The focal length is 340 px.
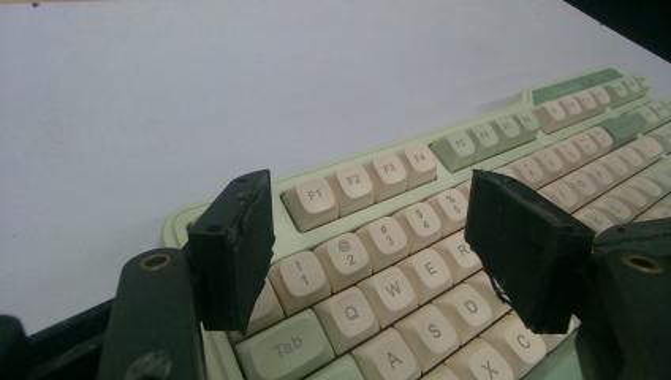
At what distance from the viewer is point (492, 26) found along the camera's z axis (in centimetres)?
37.5

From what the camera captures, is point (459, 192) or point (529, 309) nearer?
point (529, 309)

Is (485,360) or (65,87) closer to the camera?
(485,360)

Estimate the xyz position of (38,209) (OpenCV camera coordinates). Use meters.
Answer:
(-0.132, 0.009, 0.152)

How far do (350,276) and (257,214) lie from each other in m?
0.054

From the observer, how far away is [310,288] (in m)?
0.116

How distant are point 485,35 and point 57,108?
1.216 feet

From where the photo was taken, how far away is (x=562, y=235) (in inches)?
2.60

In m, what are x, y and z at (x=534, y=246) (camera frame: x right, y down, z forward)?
(0.043, 0.012, 0.074)

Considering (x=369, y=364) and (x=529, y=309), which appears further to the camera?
(x=369, y=364)

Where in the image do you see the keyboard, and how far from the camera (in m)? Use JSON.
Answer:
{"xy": [443, 238], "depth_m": 0.149}

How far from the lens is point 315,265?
0.397ft

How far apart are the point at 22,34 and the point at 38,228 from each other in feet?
0.527

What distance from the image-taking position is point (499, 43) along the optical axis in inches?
13.77

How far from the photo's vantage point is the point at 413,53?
30.5cm

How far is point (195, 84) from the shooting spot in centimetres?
22.4

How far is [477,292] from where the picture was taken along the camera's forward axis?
13.2 centimetres

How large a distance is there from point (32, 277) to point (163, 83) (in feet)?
0.439
